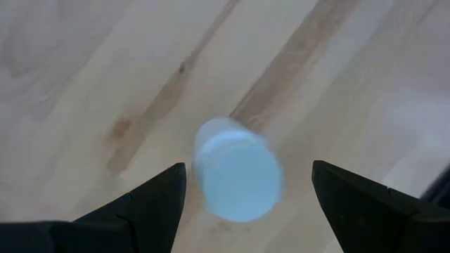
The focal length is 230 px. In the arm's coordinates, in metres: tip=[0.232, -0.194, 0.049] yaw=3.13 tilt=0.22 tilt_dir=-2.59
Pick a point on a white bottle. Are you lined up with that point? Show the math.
White bottle: at (240, 171)
Going straight down, the gripper lands at: (247, 168)
Offset right in the picture ≈ -0.006 m
Offset up in the picture ≈ 0.004 m
Picture right, in the arm's axes = (cos(yaw), sin(yaw)) = (cos(3.13), sin(3.13)) = (-1.000, 0.012)
Picture up, in the arm's axes = (-sin(yaw), cos(yaw)) = (-0.012, -1.000)
Move = offset right · picture right + offset up · picture up = -0.006 · (-1.000, 0.012) + 0.004 · (-0.012, -1.000) = (0.006, -0.004) m
Target = tip + move = (0.232, -0.194) + (0.006, -0.004) = (0.238, -0.198) m
Length of the move = √(0.006² + (-0.004)²) = 0.007 m
Lined up (within 0.02 m)? 0.007 < 0.02, so yes
